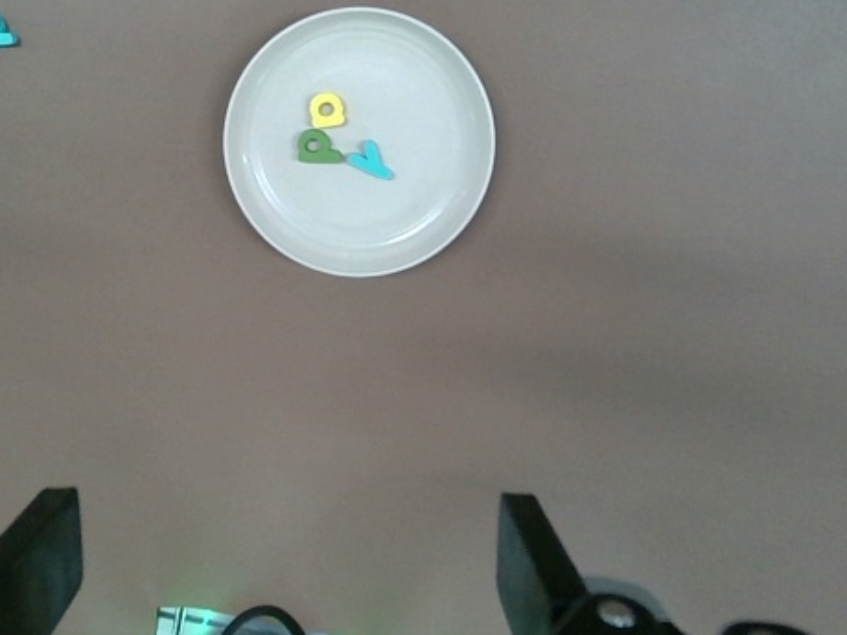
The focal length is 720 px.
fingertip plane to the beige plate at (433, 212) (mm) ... 393
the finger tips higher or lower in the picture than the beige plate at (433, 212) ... lower
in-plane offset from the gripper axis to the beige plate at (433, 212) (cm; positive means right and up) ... 8, 4
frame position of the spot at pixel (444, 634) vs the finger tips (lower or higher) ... lower
